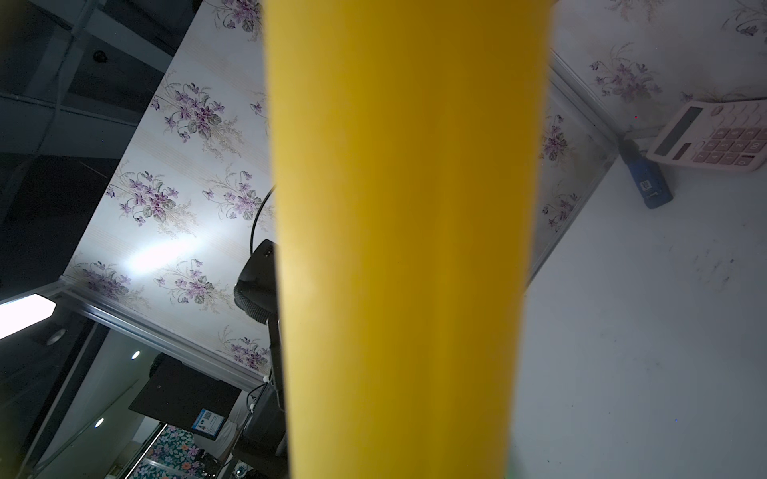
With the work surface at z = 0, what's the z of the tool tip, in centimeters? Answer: 44.7 centimetres
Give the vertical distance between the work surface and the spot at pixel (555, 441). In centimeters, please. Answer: 0.0 centimetres
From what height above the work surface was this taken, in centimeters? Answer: 49.5 centimetres
